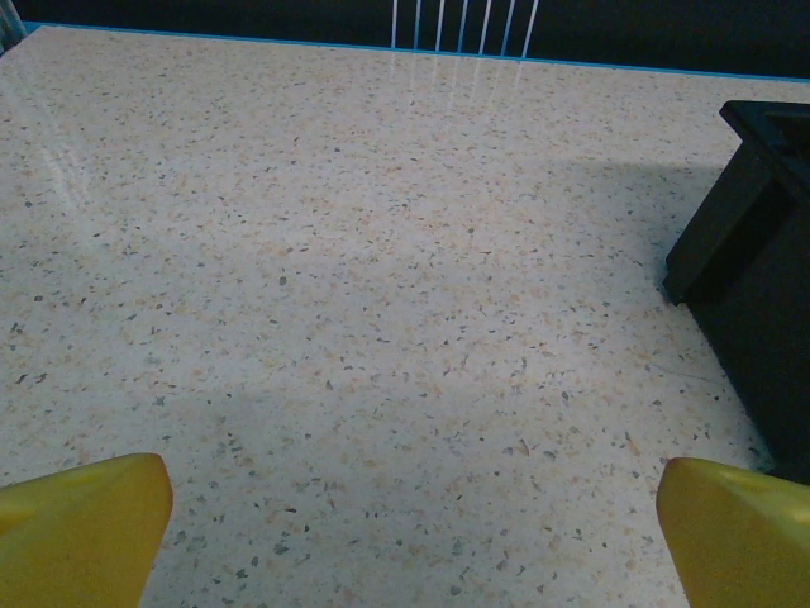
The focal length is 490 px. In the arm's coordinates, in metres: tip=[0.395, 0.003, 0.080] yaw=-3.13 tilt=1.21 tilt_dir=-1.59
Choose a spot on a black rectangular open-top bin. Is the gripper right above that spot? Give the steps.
Black rectangular open-top bin: at (738, 262)
Where the gripper would land: (391, 578)
Offset right in the picture ≈ 0.129 m
Offset up in the picture ≈ 0.104 m
Picture right, in the arm's axes = (cos(yaw), sin(yaw)) = (cos(-3.13), sin(-3.13)) = (-1.000, -0.012)
Picture up, in the arm's axes = (-sin(yaw), cos(yaw)) = (0.012, -1.000)
Move = offset right × picture right + offset up × picture up = 0.129 × (-1.000, -0.012) + 0.104 × (0.012, -1.000) = (-0.128, -0.106) m
Target = tip + move = (0.395, 0.003) + (-0.128, -0.106) = (0.267, -0.103) m
Length of the move = √((-0.128)² + (-0.106)²) = 0.166 m
Lined up (within 0.02 m)? 0.166 ≥ 0.02, so no
